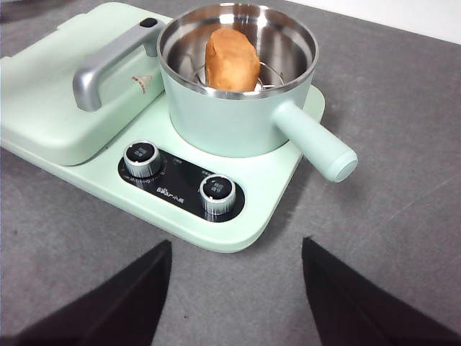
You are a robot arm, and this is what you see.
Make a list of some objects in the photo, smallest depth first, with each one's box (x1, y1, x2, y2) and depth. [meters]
1. light green pot: [157, 4, 358, 182]; 0.302 m
2. brown bread: [205, 27, 260, 92]; 0.309 m
3. light green electric cooker: [1, 3, 325, 252]; 0.323 m

